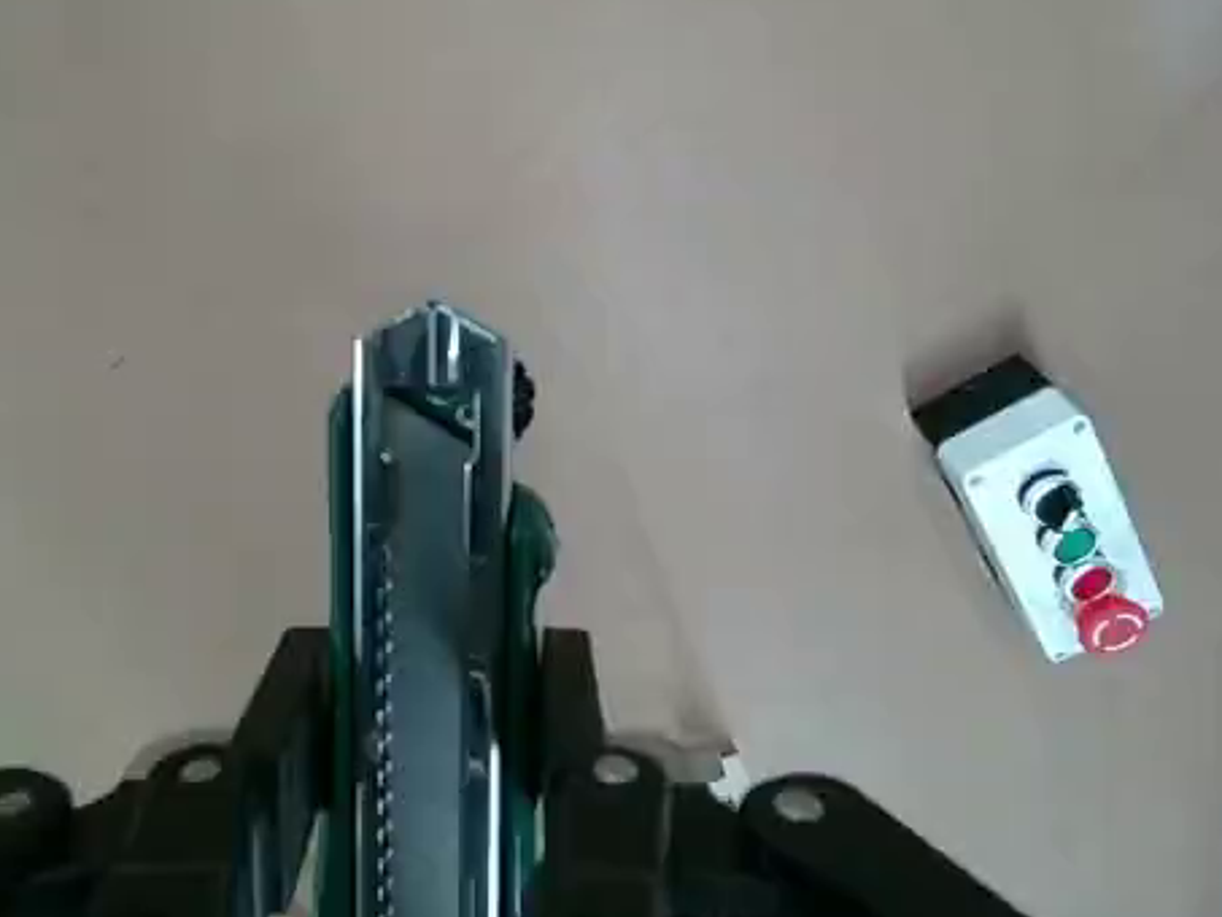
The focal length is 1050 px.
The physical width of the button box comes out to 7.6 cm.
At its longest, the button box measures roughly 17.7 cm.
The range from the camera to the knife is 14.3 cm.
